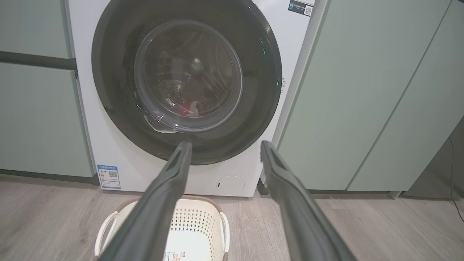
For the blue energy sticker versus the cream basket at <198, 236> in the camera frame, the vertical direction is up.
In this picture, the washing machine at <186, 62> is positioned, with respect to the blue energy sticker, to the right.
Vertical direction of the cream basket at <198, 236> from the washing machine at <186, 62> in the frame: down
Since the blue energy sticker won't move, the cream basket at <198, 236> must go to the left in the image to meet it.
